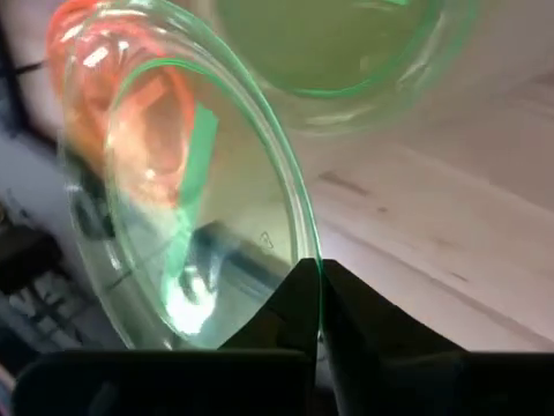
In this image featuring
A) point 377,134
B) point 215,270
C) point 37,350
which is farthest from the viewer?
point 37,350

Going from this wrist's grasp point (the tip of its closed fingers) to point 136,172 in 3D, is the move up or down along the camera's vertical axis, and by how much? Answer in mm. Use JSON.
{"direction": "up", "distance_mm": 36}

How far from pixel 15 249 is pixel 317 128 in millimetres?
3478

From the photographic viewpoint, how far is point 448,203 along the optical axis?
0.820ft

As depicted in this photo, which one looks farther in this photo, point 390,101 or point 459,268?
point 459,268

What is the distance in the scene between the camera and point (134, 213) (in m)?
0.187

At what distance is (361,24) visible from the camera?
0.190 m

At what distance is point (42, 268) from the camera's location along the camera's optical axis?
310.0 centimetres

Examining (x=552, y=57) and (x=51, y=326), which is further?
(x=51, y=326)

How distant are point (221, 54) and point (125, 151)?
0.065m

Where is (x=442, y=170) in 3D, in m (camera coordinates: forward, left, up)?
(0.241, -0.108, 0.025)

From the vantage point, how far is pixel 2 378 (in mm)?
2693

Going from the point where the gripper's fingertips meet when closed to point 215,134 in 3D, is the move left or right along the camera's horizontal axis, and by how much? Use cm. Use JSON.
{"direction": "left", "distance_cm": 4.0}

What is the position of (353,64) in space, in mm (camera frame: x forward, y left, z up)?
(204, -42, 79)

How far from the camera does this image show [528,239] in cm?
23.3

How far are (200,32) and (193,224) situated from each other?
0.083 m

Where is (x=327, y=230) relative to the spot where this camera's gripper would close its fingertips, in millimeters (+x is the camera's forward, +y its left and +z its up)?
(211, -30, 0)

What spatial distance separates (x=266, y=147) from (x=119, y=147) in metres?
0.074

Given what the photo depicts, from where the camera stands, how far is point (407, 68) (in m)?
0.201

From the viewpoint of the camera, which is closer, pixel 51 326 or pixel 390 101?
pixel 390 101

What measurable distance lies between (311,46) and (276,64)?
0.93 inches

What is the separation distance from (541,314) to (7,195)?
379.7 centimetres

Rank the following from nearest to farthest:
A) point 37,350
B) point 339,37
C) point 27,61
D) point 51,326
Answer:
point 339,37 → point 27,61 → point 37,350 → point 51,326

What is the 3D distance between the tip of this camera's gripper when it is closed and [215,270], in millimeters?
78

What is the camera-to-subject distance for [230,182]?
0.164 m

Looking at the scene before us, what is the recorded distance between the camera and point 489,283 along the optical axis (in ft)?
0.862

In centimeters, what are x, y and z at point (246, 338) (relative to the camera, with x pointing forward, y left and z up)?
(6.1, 0.5, -2.1)
